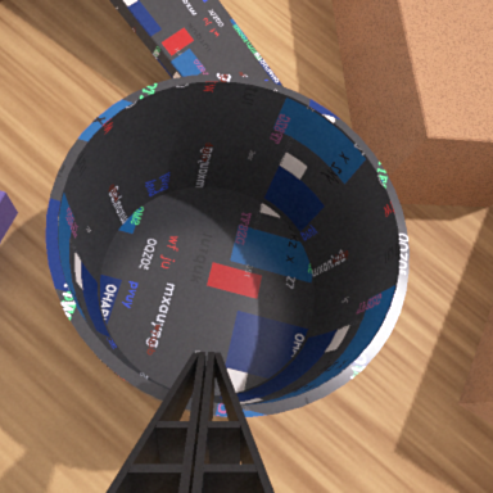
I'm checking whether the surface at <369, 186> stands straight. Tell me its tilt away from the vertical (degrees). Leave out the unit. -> 1
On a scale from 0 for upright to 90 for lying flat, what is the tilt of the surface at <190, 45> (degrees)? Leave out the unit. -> 71
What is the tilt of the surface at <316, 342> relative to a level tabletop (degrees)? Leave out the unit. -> 82
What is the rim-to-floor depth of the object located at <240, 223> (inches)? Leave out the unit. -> 3
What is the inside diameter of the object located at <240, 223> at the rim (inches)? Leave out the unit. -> 5
